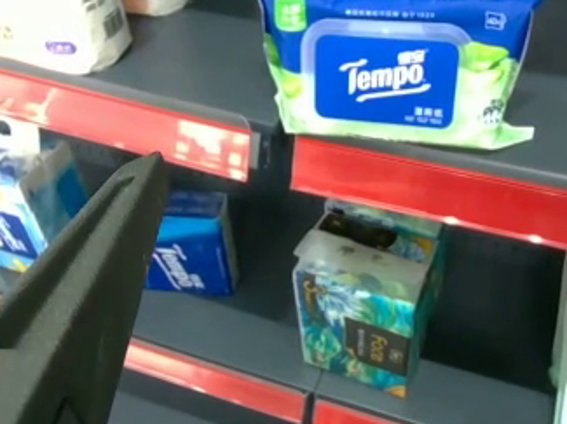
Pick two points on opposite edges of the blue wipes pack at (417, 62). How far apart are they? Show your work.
Real size ≈ 17.2 cm
Endpoints: (267, 55), (518, 67)
Size in the image = √((518 − 267)² + (67 − 55)²) = 251 px
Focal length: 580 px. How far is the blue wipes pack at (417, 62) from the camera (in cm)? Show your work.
Depth = focal length × real size ÷ size in the image = 580 × 17.2 ÷ 251 = 39.7 cm
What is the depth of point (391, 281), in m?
0.574
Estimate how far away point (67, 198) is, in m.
0.766
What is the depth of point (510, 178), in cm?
38.7
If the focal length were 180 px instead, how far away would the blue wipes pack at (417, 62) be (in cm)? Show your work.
Depth = focal length × real size ÷ size in the image = 180 × 17.2 ÷ 251 = 12.3 cm
